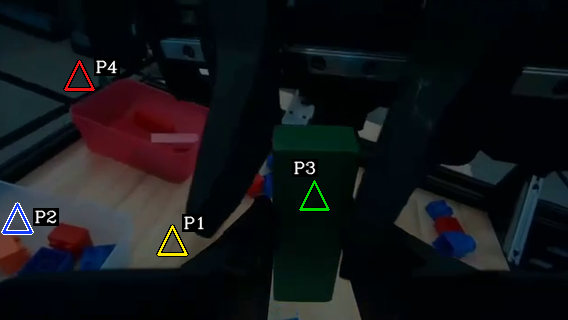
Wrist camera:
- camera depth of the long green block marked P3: 0.087 m.
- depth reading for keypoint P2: 0.335 m.
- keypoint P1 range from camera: 0.371 m.
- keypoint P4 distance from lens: 1.994 m.
